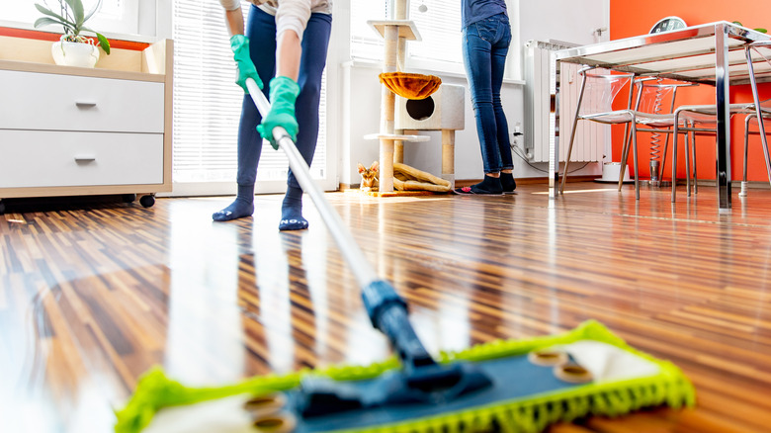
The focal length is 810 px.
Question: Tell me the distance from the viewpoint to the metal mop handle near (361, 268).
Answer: 1536 mm.

